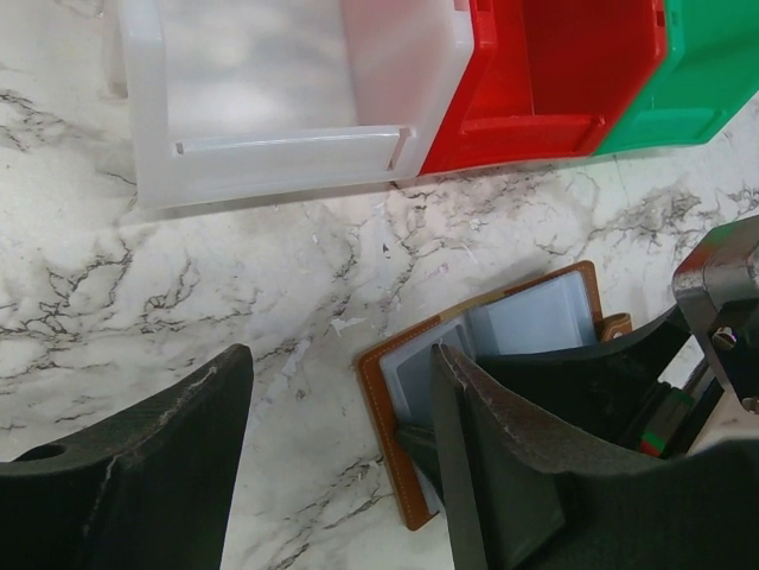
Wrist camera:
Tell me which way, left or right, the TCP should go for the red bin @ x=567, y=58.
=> right
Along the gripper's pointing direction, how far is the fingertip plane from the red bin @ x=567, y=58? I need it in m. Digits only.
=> 0.197
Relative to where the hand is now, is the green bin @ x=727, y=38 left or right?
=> right
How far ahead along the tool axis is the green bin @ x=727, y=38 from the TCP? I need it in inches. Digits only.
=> 9.4
